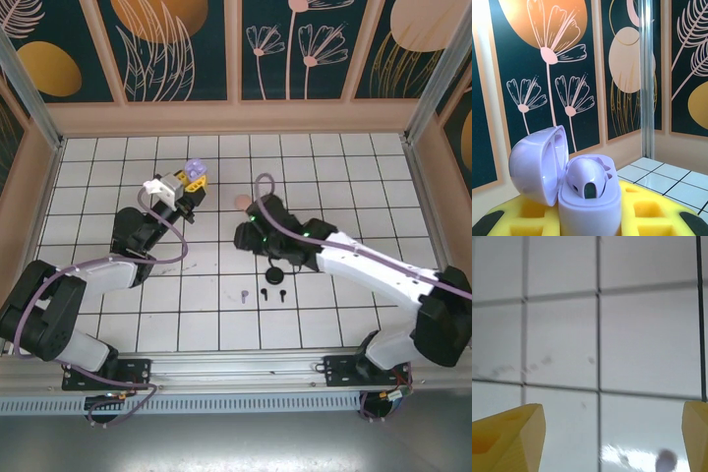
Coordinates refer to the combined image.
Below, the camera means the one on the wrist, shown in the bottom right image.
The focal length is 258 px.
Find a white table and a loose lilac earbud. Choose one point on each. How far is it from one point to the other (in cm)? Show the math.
White table: pixel (562, 331), depth ≈ 28.2 cm
Loose lilac earbud: pixel (665, 463), depth ≈ 22.7 cm
Difference in the image plane ≈ 15.3 cm
Depth difference = 28.2 - 22.7 = 5.5 cm
Distance = √(difference in the image plane² + depth difference²) = √(15.3² + 5.5²) = 16.3 cm
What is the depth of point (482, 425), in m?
0.072
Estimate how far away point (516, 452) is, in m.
0.067
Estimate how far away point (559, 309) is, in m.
0.286
